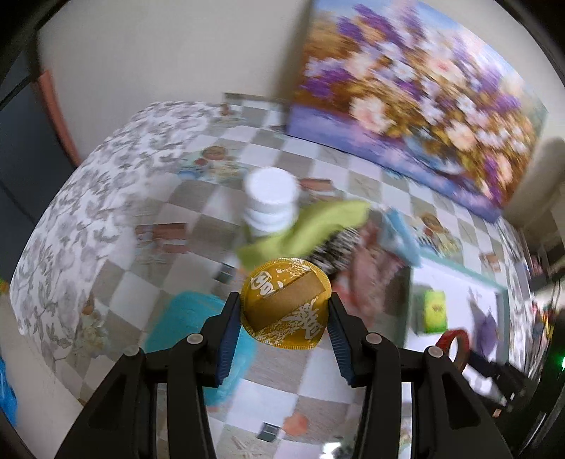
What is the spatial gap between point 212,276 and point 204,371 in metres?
0.20

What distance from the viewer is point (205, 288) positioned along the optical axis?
249 millimetres

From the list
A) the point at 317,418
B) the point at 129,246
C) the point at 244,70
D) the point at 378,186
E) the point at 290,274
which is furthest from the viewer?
the point at 244,70

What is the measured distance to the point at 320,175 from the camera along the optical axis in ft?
1.18

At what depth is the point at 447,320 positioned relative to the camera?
0.25 meters

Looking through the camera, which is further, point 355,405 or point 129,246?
point 129,246

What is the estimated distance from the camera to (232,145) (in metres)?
0.38

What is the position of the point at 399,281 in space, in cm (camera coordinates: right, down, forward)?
(17.0, 5.7, 27.6)

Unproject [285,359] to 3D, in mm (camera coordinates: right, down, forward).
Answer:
(5, 131, 219)

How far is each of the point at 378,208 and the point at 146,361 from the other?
0.36m

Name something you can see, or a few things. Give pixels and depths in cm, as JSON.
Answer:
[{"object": "flower painting", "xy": [417, 92], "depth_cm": 27.1}, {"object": "round gold foil-wrapped disc", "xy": [286, 303], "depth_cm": 10.8}, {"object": "white bottle", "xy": [269, 197], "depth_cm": 19.7}]

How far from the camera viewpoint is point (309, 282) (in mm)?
111

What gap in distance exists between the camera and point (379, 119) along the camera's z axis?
0.34 meters

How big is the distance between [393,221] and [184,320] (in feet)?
0.85

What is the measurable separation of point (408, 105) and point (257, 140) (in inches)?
12.19

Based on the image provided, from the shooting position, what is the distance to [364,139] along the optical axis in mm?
371

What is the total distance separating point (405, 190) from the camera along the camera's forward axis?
37.0cm

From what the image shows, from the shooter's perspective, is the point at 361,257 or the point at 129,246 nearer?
the point at 361,257
